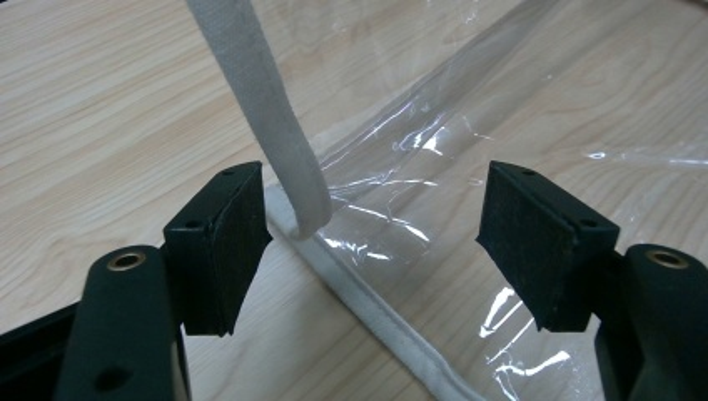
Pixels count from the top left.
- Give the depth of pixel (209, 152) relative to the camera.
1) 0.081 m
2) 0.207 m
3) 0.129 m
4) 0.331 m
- 2) 0.207 m
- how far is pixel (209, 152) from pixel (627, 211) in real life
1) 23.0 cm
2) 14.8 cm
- 1) 23.0 cm
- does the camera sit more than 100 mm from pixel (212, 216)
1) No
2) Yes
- 1) No
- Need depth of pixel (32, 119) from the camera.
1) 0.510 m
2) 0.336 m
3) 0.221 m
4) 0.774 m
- 3) 0.221 m
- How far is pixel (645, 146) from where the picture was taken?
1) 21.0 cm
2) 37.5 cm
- 1) 21.0 cm
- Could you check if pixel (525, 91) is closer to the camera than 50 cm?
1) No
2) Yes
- 2) Yes
